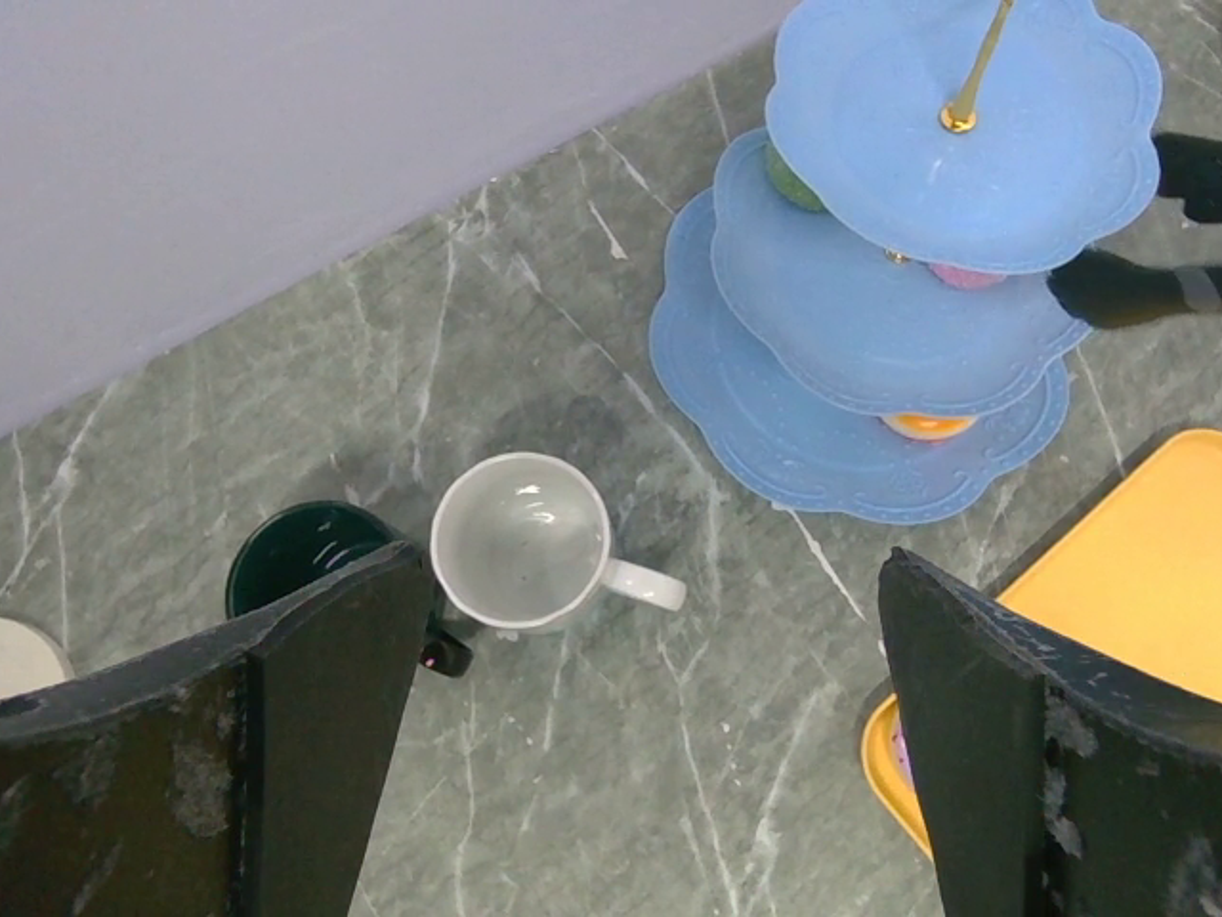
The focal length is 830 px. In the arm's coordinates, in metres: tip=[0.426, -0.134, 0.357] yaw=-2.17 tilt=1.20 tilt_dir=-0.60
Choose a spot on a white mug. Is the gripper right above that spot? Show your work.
White mug: at (526, 564)
Spot straight below the gripper: (673, 675)
Offset right in the image ≈ -0.085 m
Offset up in the image ≈ 0.058 m
Image right, in the arm's axes = (cos(yaw), sin(yaw)) = (cos(-2.17), sin(-2.17)) = (-0.564, -0.826)
Image up, in the arm's axes = (-sin(yaw), cos(yaw)) = (0.826, -0.564)
Move = offset right × image right + offset up × image up = -0.085 × (-0.564, -0.826) + 0.058 × (0.826, -0.564) = (0.096, 0.037) m
Target = tip + move = (0.426, -0.134) + (0.096, 0.037) = (0.522, -0.097) m
Length of the move = √(0.096² + 0.037²) = 0.103 m
Lined up (within 0.02 m)? 0.103 ≥ 0.02, so no
